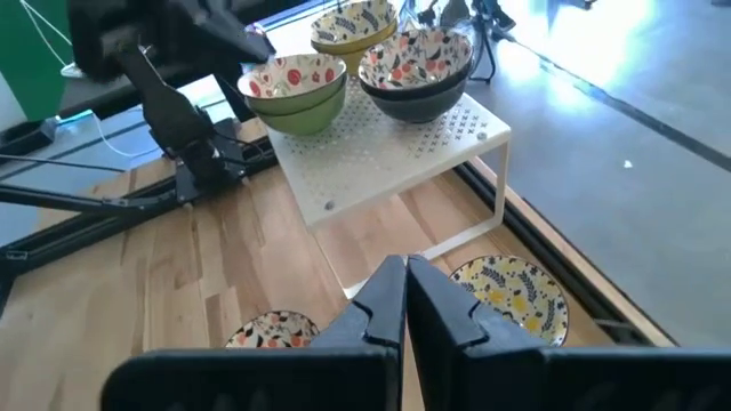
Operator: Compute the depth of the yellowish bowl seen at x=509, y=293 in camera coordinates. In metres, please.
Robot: 0.40 metres
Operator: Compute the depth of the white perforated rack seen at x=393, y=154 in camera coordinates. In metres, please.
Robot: 0.39 metres
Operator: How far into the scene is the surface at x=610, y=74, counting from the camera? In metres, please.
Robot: 1.99 metres
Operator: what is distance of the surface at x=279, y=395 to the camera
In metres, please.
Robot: 0.04 metres
